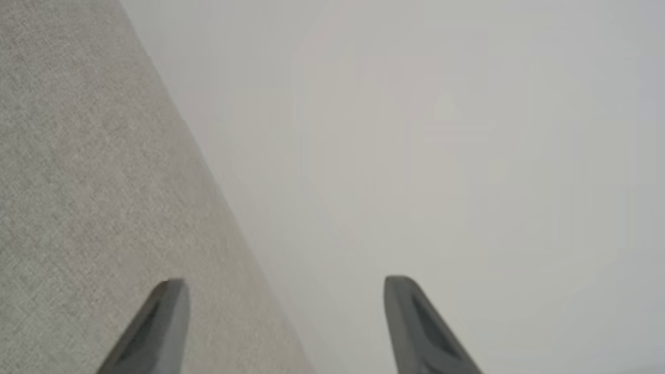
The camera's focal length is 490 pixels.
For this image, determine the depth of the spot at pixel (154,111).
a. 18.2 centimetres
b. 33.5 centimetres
b
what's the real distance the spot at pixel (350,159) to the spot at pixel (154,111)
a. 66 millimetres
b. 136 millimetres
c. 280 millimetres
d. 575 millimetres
c
